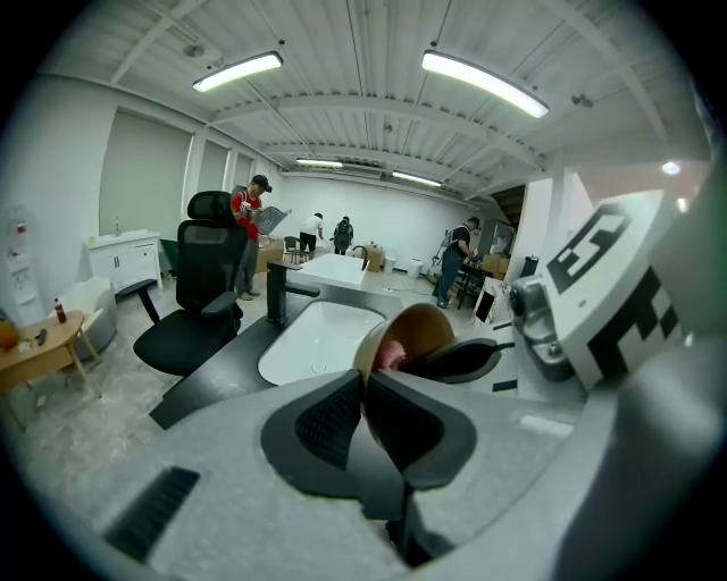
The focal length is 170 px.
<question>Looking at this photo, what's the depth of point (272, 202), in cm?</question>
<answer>approx. 441.9 cm</answer>
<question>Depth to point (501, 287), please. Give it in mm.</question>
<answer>approx. 1847 mm</answer>
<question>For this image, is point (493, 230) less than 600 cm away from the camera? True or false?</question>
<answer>true</answer>
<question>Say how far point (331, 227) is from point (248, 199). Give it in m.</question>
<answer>approx. 3.235 m</answer>
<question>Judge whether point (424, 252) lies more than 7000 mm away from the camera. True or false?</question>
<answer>false</answer>
